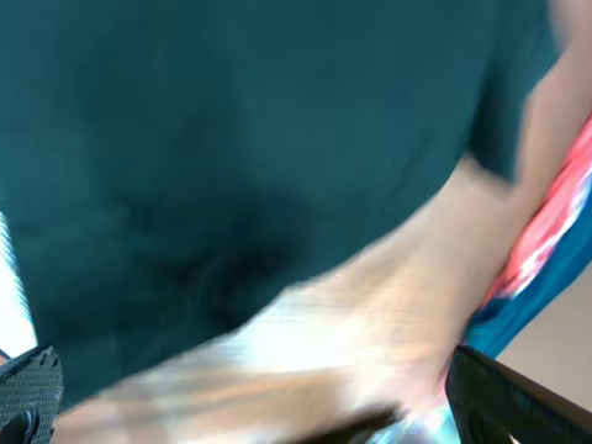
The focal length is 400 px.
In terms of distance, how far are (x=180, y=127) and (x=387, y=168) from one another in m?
0.181

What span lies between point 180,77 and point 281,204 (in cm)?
10.8

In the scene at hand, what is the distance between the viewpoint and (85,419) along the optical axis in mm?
240

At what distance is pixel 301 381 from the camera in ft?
1.310

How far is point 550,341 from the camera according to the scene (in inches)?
33.43

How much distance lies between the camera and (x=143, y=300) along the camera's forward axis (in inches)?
8.95

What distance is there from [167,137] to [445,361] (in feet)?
2.153

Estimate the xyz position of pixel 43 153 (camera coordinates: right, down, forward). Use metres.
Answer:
(-0.107, -0.029, 0.160)

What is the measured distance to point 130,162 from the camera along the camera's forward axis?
0.611ft

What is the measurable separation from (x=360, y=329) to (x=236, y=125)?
0.289m

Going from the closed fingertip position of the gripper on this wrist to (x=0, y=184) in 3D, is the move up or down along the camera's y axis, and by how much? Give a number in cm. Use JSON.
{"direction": "up", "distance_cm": 5.0}

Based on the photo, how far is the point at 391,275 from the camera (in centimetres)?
41.9

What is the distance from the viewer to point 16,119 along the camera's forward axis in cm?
14.8

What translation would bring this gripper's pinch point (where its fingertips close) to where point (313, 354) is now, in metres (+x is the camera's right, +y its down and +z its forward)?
(0.027, 0.095, 0.296)

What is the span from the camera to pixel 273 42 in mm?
209

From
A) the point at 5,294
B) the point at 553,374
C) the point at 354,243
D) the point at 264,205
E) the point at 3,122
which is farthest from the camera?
the point at 553,374

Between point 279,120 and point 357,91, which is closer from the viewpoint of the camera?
point 279,120

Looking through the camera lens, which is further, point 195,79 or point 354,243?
point 354,243

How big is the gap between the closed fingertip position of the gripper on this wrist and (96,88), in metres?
0.136

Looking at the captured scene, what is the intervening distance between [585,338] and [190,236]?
2.910 feet

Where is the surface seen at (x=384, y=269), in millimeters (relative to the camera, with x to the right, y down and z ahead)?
(86, 47, 404)

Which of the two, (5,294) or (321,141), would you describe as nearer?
(5,294)

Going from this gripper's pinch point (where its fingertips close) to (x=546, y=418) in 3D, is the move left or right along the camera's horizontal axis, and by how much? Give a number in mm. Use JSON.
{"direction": "right", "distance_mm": 50}

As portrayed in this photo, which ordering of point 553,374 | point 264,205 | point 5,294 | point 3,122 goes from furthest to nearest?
1. point 553,374
2. point 264,205
3. point 5,294
4. point 3,122

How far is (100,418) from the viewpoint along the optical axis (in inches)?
9.76

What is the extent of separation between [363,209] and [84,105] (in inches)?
8.71

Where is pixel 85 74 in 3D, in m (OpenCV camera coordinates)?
(-0.087, -0.061, 0.158)
